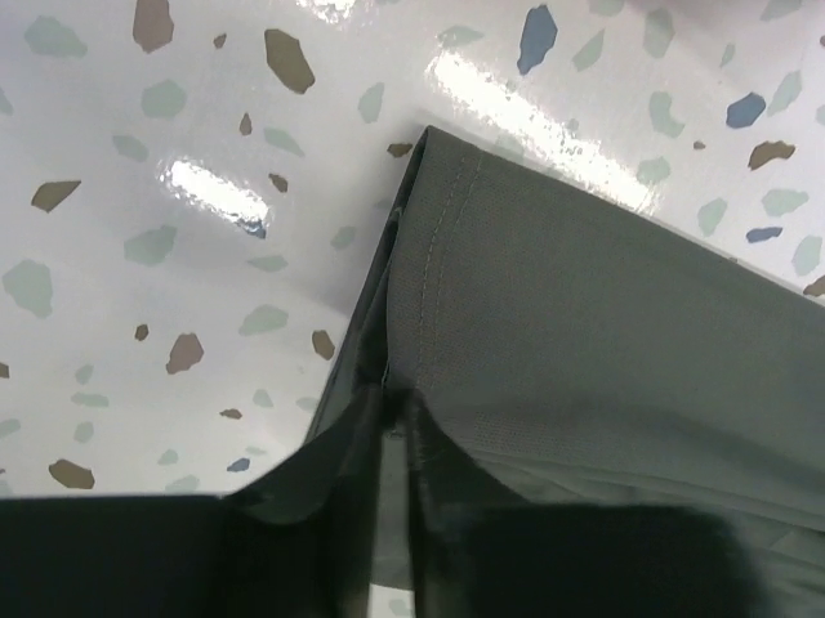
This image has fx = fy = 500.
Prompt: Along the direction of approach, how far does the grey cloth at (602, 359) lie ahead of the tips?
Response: Close to 2.0 in.

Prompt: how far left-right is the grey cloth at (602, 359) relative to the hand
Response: Roughly 3.5 in right.

